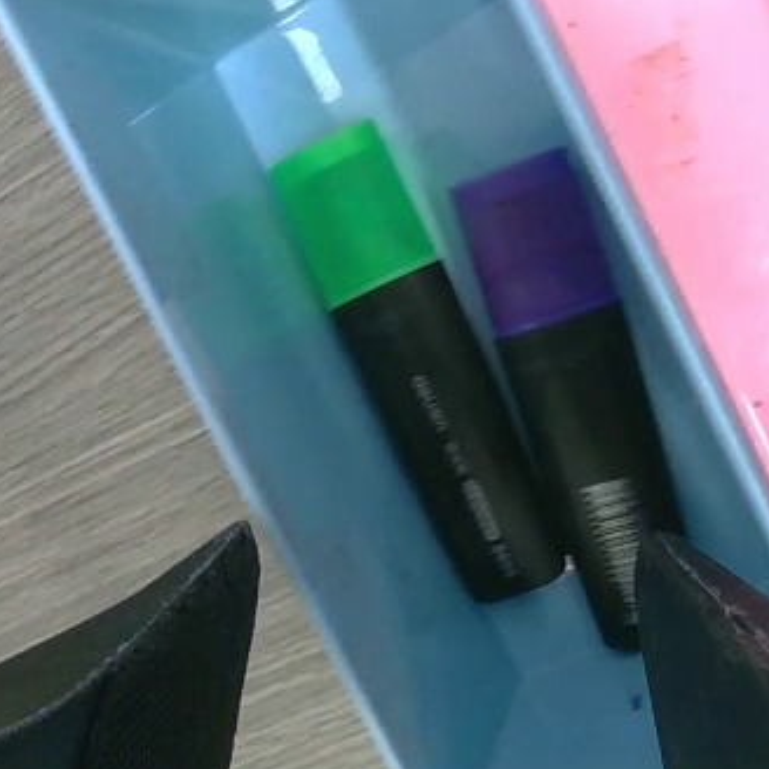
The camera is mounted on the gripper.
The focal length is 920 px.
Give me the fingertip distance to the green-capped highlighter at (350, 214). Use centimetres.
7.8 cm

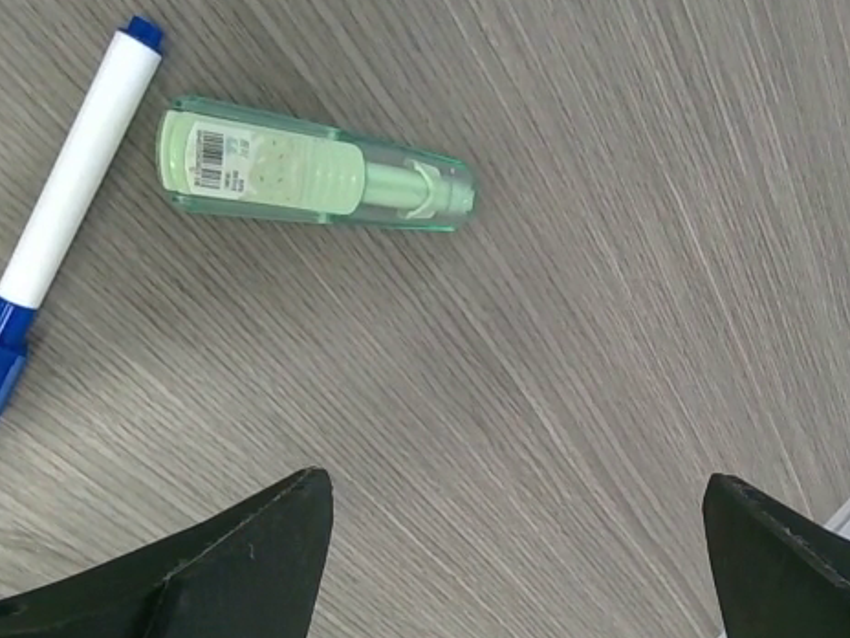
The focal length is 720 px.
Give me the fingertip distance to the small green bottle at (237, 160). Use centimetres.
10.4 cm

